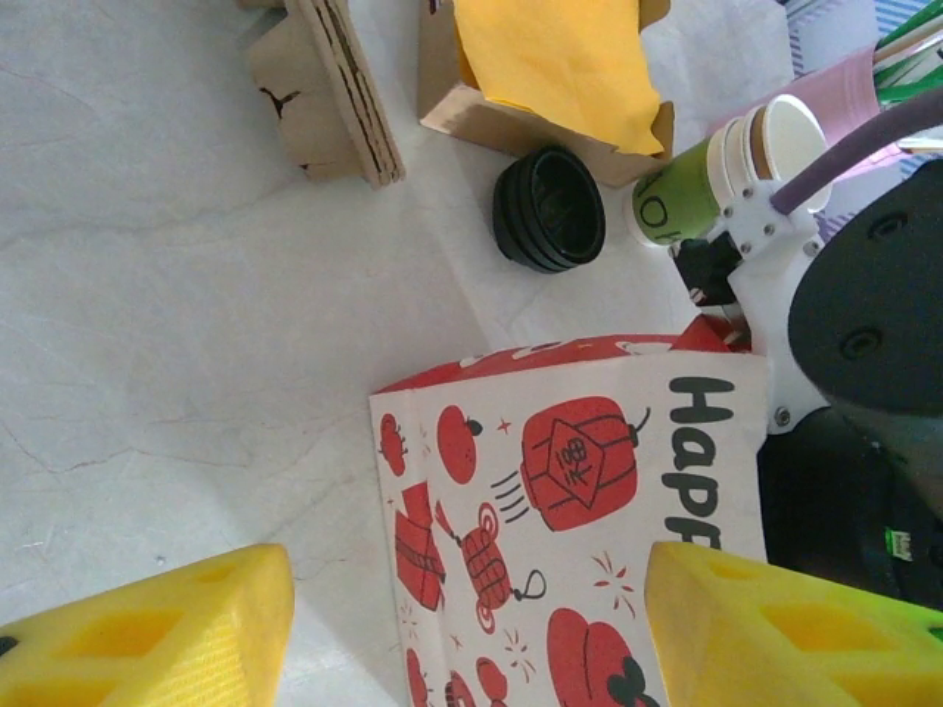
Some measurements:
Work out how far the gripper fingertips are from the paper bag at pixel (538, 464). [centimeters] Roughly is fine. 12 cm
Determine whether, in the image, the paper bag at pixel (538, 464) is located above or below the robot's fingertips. above
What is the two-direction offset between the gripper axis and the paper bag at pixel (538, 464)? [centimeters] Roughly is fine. right by 3 cm; down by 6 cm
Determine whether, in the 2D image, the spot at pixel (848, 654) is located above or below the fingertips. below
